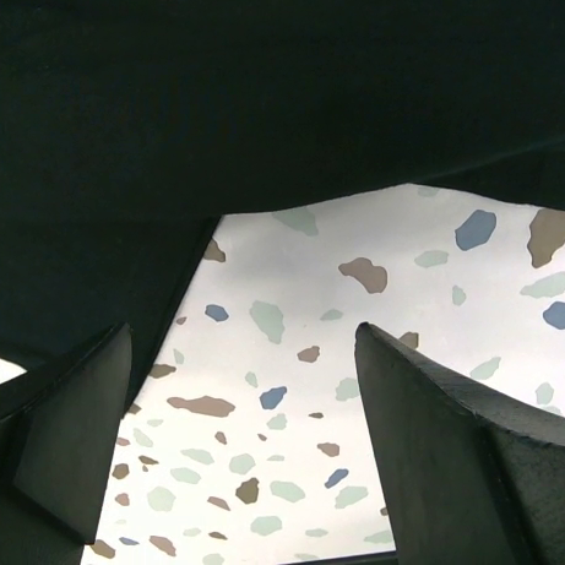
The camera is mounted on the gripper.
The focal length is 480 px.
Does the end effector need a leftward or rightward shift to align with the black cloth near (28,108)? left
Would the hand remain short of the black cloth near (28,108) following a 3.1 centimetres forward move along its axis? yes
